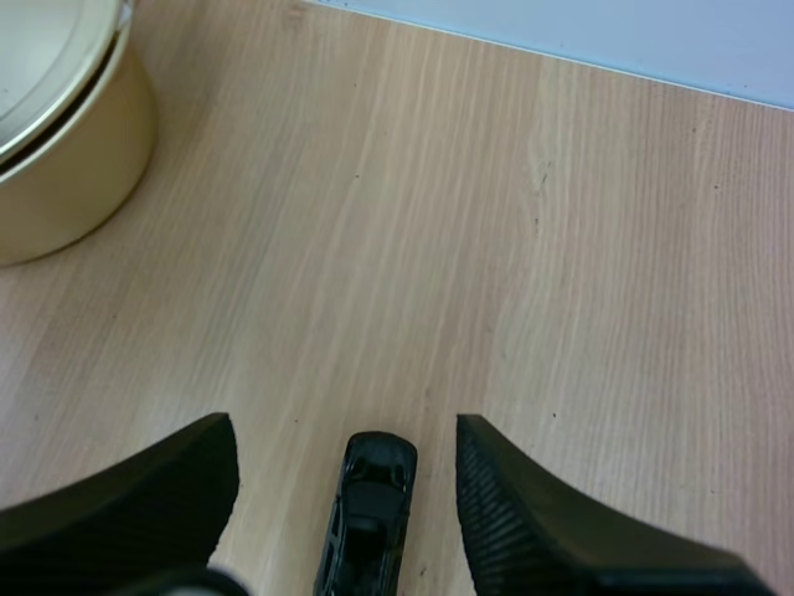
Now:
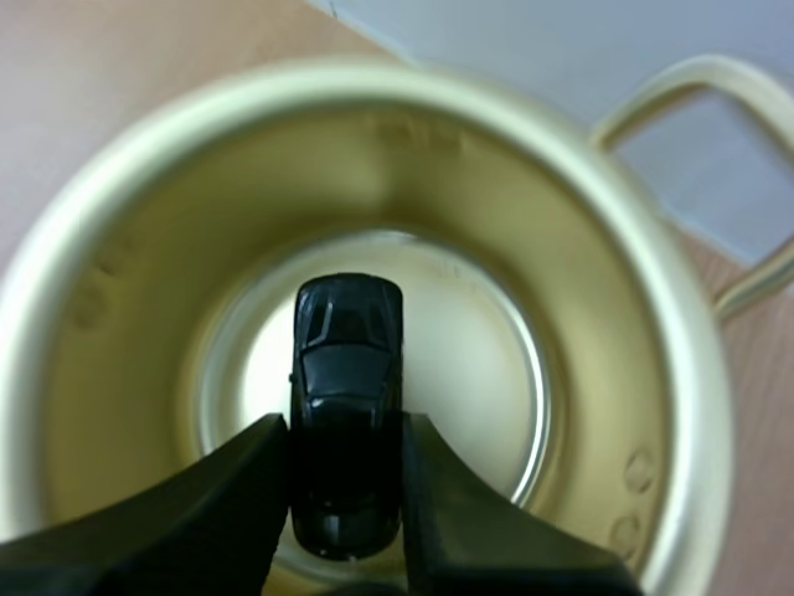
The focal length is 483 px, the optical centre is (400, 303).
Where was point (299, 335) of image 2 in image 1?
moved
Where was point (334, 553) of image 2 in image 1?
moved
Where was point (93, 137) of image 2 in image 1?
out of view
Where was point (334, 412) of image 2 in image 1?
moved
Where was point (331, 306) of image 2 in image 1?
moved
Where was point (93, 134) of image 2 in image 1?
out of view
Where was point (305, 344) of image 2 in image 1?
moved
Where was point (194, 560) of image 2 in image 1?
on the gripper
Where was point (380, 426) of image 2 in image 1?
on the gripper
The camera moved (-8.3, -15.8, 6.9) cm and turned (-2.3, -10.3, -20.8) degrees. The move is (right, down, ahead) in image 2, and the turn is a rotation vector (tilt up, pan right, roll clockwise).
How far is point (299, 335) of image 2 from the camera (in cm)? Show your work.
Same point in image 1: it moved, so can't triangulate
Depth by eye ≈ 11.2 cm
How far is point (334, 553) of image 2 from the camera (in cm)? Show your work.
Same point in image 1: it moved, so can't triangulate
Depth by eye ≈ 11.2 cm
